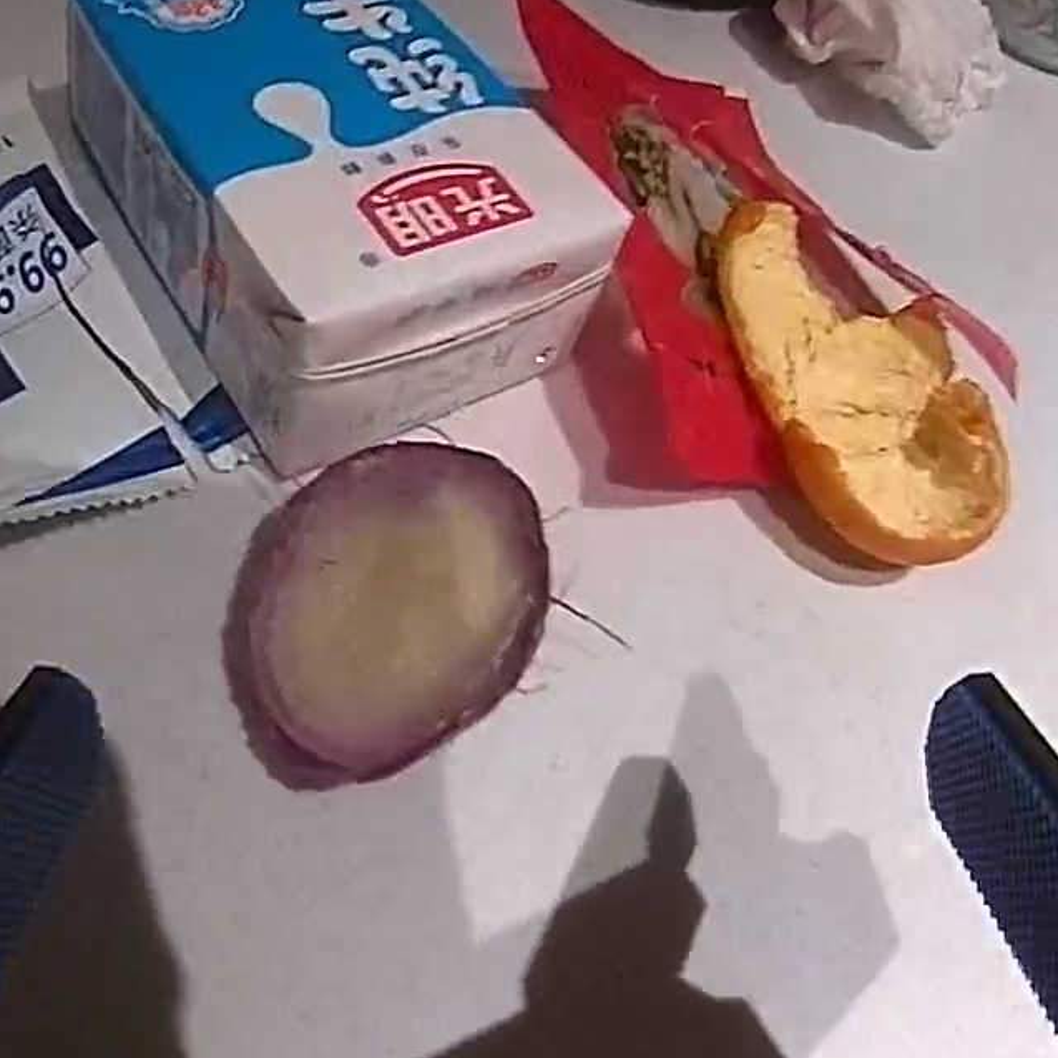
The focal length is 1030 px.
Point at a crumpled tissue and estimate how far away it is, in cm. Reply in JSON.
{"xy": [891, 27], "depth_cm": 25.9}
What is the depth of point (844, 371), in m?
0.20
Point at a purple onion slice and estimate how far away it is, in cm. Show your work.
Position in the image: (386, 598)
Endpoints: (305, 486), (469, 726)
Apparent size = √((469 − 305)² + (726 − 486)²) = 291 px
Physical size ≈ 4.2 cm
Depth = focal length × physical size / apparent size = 1030 × 4.2 / 291 = 14.9 cm
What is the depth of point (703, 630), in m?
0.17
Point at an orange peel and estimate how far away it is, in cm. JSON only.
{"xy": [867, 387], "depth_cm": 19.6}
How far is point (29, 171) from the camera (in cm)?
19.2
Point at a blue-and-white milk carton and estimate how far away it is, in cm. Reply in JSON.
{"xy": [334, 176], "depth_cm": 15.5}
